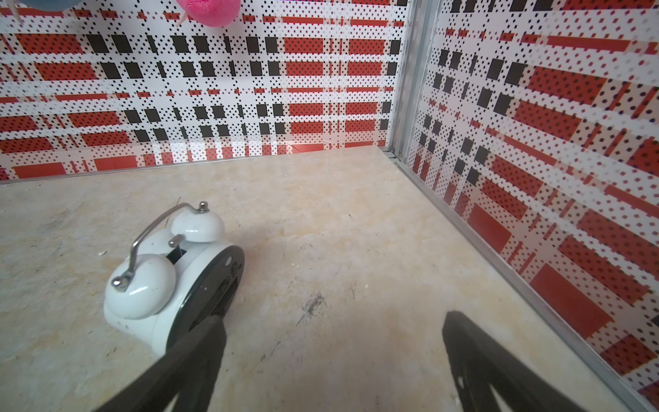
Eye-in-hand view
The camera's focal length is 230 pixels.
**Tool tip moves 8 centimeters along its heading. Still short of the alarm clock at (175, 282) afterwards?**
nope

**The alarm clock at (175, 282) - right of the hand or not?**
nope

